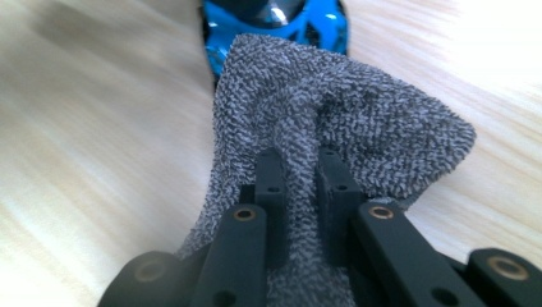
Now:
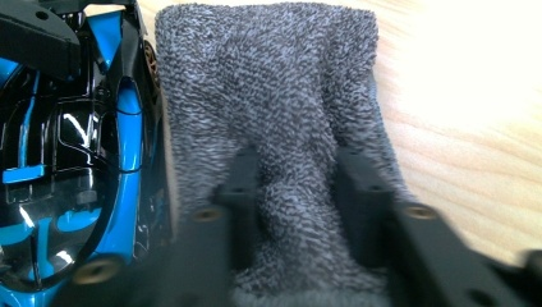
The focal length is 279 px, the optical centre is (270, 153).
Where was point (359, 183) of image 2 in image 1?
on the gripper
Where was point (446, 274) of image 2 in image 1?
on the gripper
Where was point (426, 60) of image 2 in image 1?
out of view
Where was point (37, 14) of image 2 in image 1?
moved
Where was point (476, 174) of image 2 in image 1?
out of view
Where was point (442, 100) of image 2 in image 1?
out of view
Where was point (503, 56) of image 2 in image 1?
out of view
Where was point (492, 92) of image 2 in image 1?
out of view
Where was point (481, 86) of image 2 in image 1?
out of view
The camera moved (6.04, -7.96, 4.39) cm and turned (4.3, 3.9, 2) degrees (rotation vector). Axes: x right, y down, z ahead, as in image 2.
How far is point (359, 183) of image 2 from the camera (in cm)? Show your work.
In image 1: it moves with the camera, so can't triangulate
Estimated depth ≈ 7.1 cm
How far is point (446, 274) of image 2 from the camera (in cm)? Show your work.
In image 1: it moves with the camera, so can't triangulate
Estimated depth ≈ 4.7 cm
